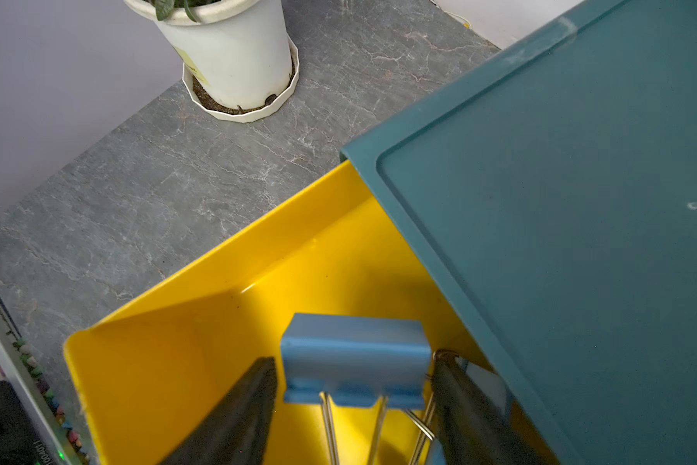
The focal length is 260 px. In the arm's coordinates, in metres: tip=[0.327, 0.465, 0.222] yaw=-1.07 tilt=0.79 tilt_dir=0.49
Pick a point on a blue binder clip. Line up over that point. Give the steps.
Blue binder clip: pixel (355, 346)
Going straight down, the gripper lands at: (353, 375)
Offset right in the picture ≈ 0.001 m
Offset up in the picture ≈ 0.010 m
Picture right, in the arm's axes = (cos(yaw), sin(yaw)) = (cos(-1.07), sin(-1.07)) = (0.480, -0.877)
Picture up, in the arm's axes = (-sin(yaw), cos(yaw)) = (0.877, 0.480)
Move = offset right × picture right + offset up × picture up = 0.001 × (0.480, -0.877) + 0.010 × (0.877, 0.480) = (0.009, 0.004) m
Goal = tip + move = (0.327, 0.465) + (0.009, 0.004) = (0.336, 0.469) m
Length of the move = √(0.009² + 0.004²) = 0.010 m
Lined up before moving (within 0.02 m)? 0.010 < 0.02, so yes
